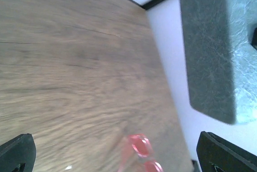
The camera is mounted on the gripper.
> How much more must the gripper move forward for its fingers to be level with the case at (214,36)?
Estimated 7cm.
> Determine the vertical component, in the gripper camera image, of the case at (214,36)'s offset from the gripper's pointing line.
Moving 4cm up aligns it.
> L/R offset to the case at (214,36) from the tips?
8cm to the right, more or less.
